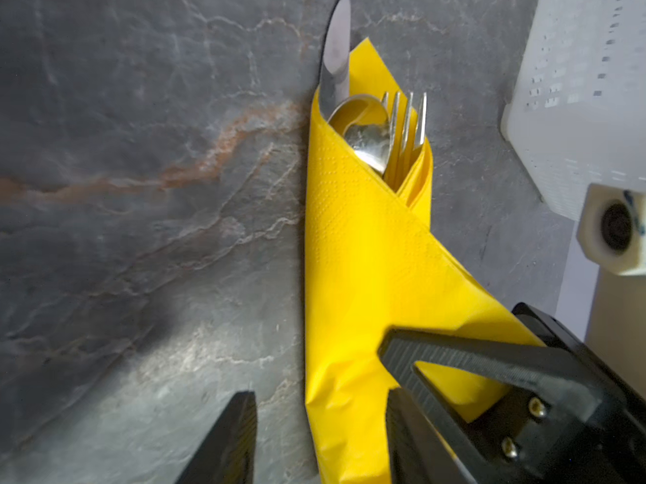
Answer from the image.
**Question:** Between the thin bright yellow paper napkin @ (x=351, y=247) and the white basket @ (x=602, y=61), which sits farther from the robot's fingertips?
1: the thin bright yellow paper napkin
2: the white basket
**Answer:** 2: the white basket

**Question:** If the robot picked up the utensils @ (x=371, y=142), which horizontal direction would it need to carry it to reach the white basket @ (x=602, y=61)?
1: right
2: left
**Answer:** 1: right

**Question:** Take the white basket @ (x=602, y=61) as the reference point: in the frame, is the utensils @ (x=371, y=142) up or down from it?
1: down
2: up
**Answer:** 1: down

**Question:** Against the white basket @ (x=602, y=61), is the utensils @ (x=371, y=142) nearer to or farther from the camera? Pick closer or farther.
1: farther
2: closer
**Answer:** 2: closer

